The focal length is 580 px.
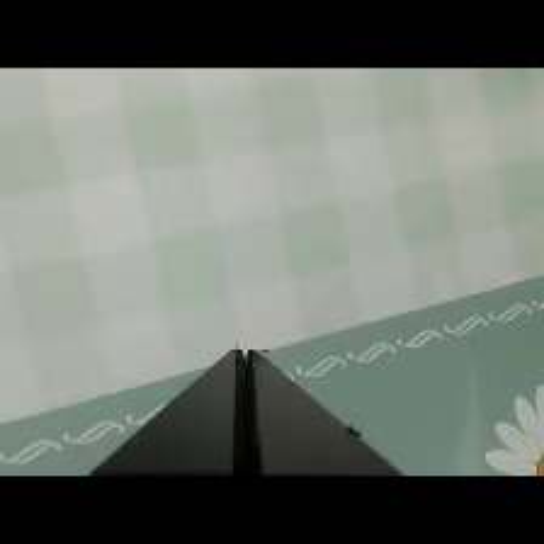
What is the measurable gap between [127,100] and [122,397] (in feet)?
0.560

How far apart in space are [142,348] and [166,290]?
0.037 meters

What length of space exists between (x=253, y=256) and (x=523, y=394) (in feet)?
0.699

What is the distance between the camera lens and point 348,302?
1.217ft

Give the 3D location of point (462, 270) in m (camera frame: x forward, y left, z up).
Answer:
(0.392, -0.140, 0.007)

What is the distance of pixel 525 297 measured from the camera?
0.404m

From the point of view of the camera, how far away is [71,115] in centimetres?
32.8

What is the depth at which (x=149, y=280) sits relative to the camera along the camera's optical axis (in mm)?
339

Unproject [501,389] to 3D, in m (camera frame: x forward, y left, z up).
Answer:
(0.398, -0.169, -0.074)

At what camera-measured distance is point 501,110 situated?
0.400 meters

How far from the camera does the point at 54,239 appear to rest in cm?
32.6

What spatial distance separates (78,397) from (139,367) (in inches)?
1.45

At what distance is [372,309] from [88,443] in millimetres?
191

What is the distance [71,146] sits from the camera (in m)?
0.328

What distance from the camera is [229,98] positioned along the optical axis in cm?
35.1

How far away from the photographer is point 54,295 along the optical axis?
0.326 metres

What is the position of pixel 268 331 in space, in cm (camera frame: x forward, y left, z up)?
(35.7, -0.9, -3.1)

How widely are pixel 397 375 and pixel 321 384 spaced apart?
52 mm
